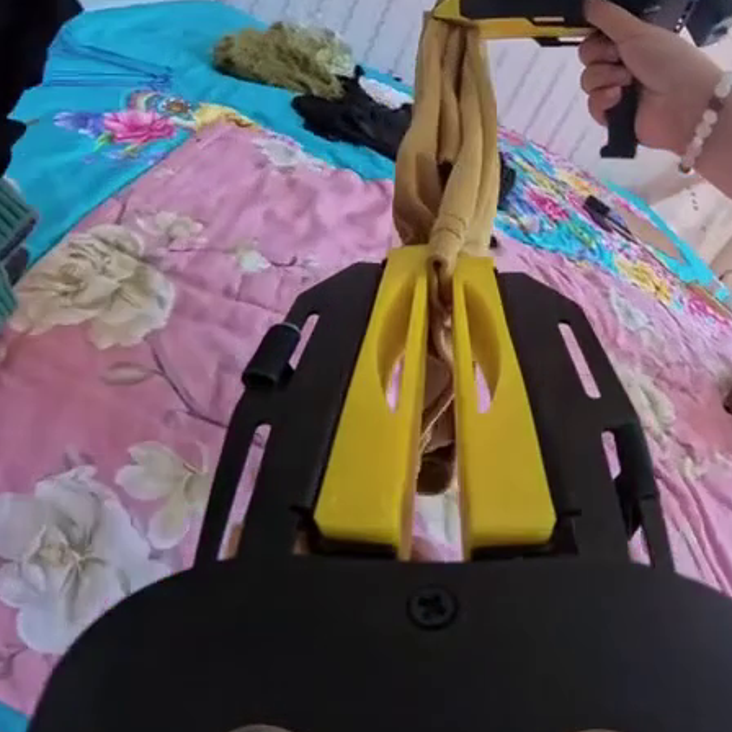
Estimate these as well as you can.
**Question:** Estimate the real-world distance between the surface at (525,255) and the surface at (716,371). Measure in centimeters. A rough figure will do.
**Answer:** I get 55 centimetres.

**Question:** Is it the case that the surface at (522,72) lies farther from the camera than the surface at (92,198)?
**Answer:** yes

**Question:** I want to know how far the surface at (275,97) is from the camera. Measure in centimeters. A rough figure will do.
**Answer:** Around 104 centimetres.

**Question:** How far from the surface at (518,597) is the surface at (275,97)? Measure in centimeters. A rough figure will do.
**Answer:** Roughly 124 centimetres.

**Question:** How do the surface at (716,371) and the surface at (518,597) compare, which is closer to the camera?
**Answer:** The surface at (518,597) sits closer.

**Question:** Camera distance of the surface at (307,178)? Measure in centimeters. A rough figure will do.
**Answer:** It's roughly 76 centimetres from the lens.

